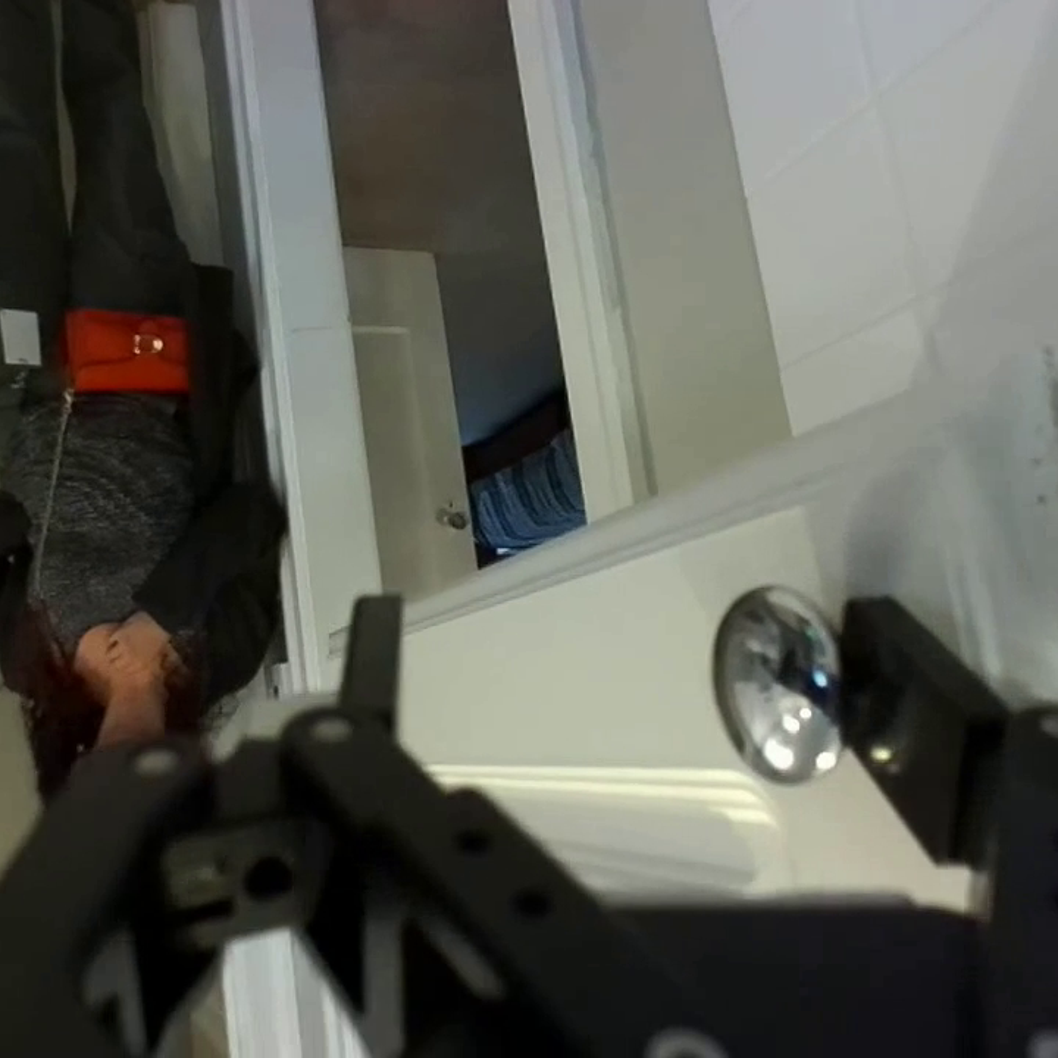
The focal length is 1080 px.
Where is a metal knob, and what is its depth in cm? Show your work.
Location: (776, 684)
Edges: (770, 585), (782, 783)
Apparent size = √((782 − 770)² + (783 − 585)²) = 198 px
Actual size ≈ 3.2 cm
Depth = focal length × actual size ÷ apparent size = 1080 × 3.2 ÷ 198 = 17.5 cm
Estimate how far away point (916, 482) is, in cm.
16.9
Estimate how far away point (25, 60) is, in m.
1.837
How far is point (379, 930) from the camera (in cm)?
10.0
